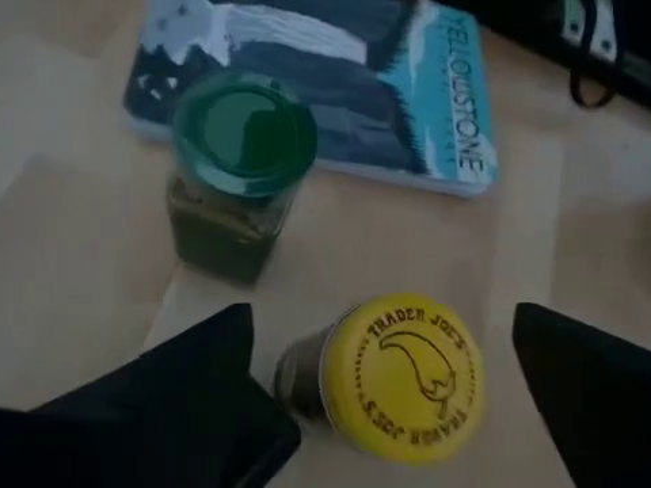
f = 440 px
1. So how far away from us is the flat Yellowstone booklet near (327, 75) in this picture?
10.8 inches
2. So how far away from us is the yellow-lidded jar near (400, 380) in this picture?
4.8 inches
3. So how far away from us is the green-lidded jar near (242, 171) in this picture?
5.2 inches
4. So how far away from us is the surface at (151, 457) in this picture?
2.5 inches
